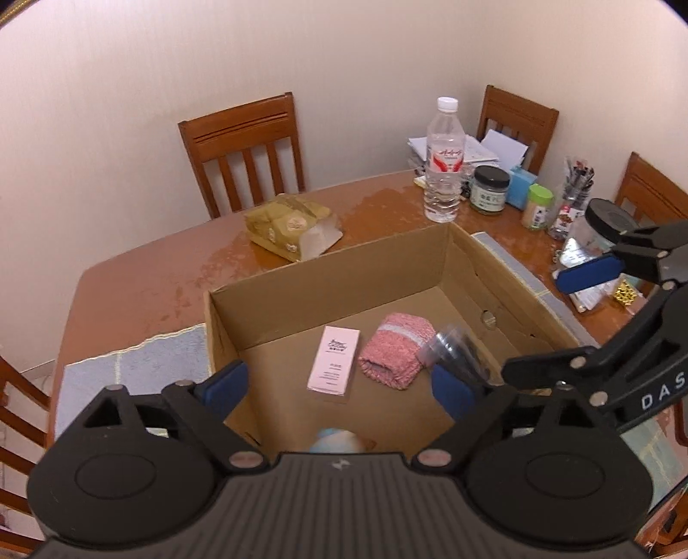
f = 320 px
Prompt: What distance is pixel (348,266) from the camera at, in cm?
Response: 33.4 cm.

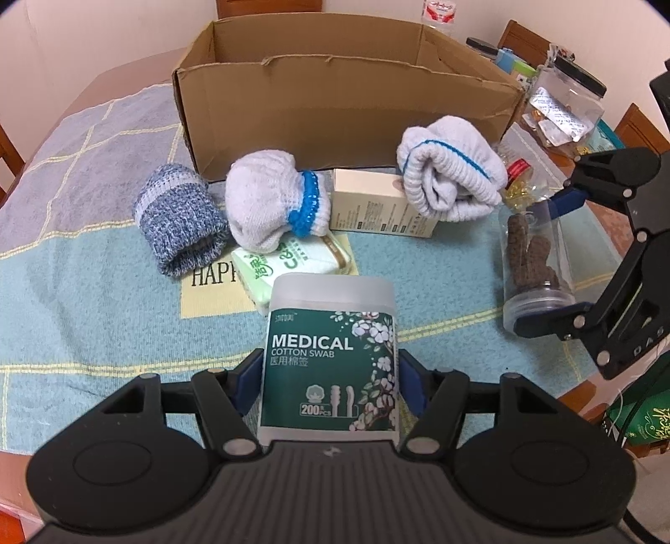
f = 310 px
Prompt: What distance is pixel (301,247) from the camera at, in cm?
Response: 18.4 cm.

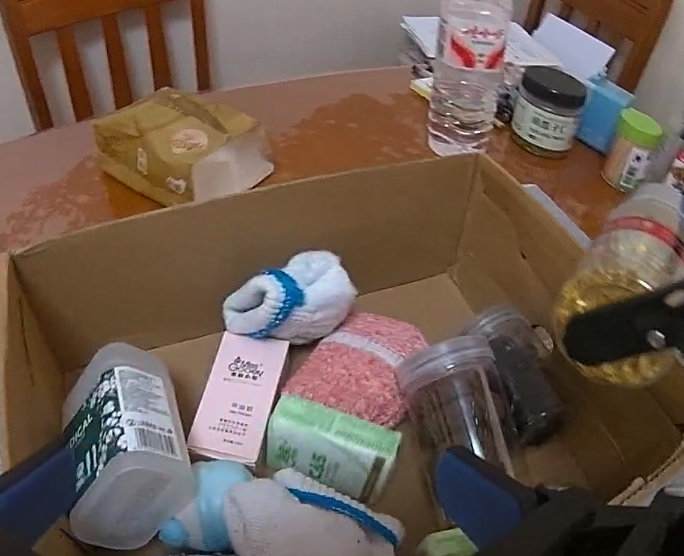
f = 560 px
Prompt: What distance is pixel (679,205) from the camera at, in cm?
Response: 18.5 cm.

